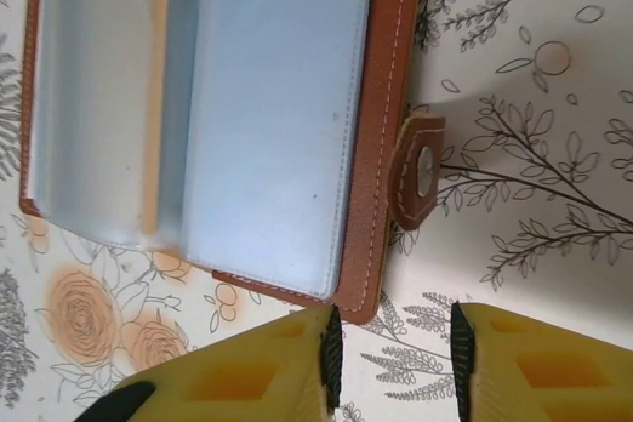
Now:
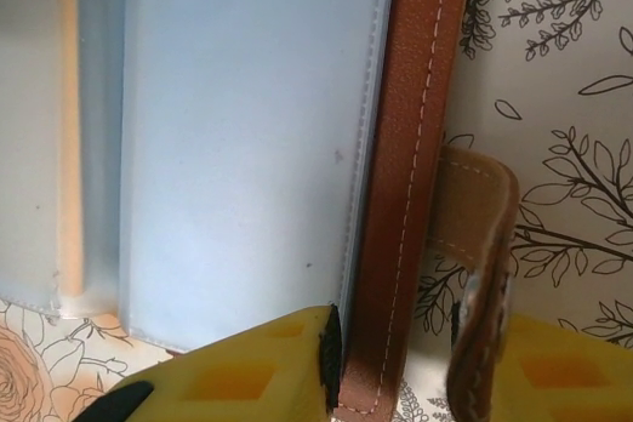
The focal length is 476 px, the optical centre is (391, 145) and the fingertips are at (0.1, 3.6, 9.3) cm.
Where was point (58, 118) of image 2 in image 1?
[147, 102]
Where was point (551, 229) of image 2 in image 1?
[483, 169]
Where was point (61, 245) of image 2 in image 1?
[142, 196]
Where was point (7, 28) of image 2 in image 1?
[117, 45]
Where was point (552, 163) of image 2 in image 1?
[481, 121]
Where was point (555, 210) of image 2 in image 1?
[485, 155]
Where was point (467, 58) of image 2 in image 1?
[422, 53]
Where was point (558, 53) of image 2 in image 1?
[481, 46]
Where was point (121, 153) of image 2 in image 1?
[188, 128]
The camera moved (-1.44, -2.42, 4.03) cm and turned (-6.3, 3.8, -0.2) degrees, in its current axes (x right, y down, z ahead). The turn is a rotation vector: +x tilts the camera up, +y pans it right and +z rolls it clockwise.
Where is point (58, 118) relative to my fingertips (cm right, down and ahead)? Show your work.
Match in image 1: (147, 102)
Lens distortion: small
With the camera's turn undone = (147, 102) rotated by (6.3, -3.8, 0.2) degrees = (101, 45)
Parallax in y = 45 - 118 = -73 px
Pixels from centre = 45 - 145 = -100 px
Depth = (focal length * move down - pixels from centre * move ahead) / parallax = (476 * (-2.42) - (-100) * 4.03) / (-73) = (-1151.92 - (-403)) / (-73) = -748.92 / (-73) = 10.3 cm
Right of the camera = (x - centre x) * depth / focal length = (58 - 391) * 10.3 / 476 = -7.2 cm
Down from the camera = (y - centre y) * depth / focal length = (118 - 145) * 10.3 / 476 = -0.6 cm
From the fingertips = (right, down, depth) - fingertips = (-7.2, -0.6, 10.3) - (0.1, 3.6, 9.3) = (-7.3, -4.2, 1.0) cm
Is that point where the fingertips would close? no
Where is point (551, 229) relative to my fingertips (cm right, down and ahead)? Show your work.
Match in image 1: (483, 169)
Lens distortion: small
With the camera's turn undone = (483, 169) rotated by (6.3, -3.8, 0.2) degrees = (451, 117)
Parallax in y = 117 - 229 = -112 px
Pixels from centre = 117 - 145 = -28 px
Depth = (focal length * move down - pixels from centre * move ahead) / parallax = (476 * (-2.42) - (-28) * 4.03) / (-112) = (-1151.92 - (-112.84)) / (-112) = -1039.08 / (-112) = 9.3 cm
Right of the camera = (x - centre x) * depth / focal length = (551 - 391) * 9.3 / 476 = 3.1 cm
Down from the camera = (y - centre y) * depth / focal length = (229 - 145) * 9.3 / 476 = 1.6 cm
From the fingertips = (right, down, depth) - fingertips = (3.1, 1.6, 9.3) - (0.1, 3.6, 9.3) = (3.0, -2.0, 0.0) cm
Is that point where the fingertips would close? maybe
